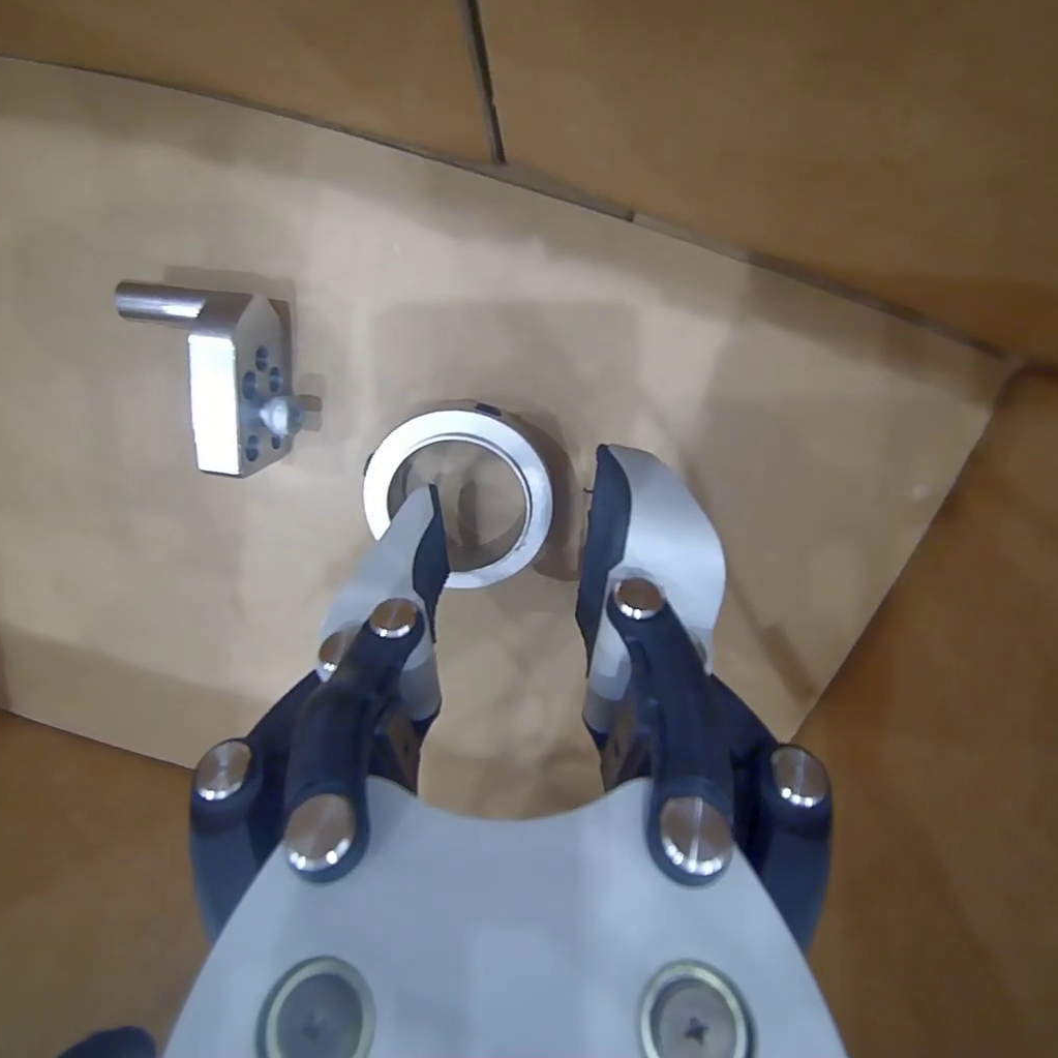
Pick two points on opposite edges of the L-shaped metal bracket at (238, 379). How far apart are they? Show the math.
Actual size ~ 4.4 cm
Edges: (191, 288), (279, 458)
Apparent size = sqrt((279 - 191)**2 + (458 - 288)**2) = 191 px
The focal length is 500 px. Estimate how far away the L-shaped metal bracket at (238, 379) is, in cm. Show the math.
Depth = focal length * actual size / apparent size = 500 * 4.4 / 191 = 11.5 cm
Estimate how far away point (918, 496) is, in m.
0.135
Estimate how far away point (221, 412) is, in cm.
11.0
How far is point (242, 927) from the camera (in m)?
0.050
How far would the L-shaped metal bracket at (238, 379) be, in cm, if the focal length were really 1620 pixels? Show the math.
Depth = focal length * actual size / apparent size = 1620 * 4.4 / 191 = 37.3 cm
